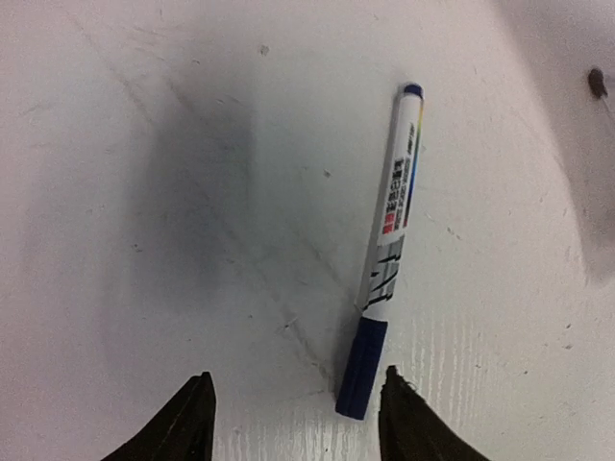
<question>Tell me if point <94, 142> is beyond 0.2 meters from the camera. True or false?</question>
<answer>False</answer>
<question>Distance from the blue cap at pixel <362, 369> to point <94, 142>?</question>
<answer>The distance is about 0.144 meters.</answer>
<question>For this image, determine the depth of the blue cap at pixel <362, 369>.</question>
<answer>Close to 0.114 meters.</answer>
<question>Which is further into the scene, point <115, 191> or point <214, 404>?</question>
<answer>It would be point <115, 191>.</answer>
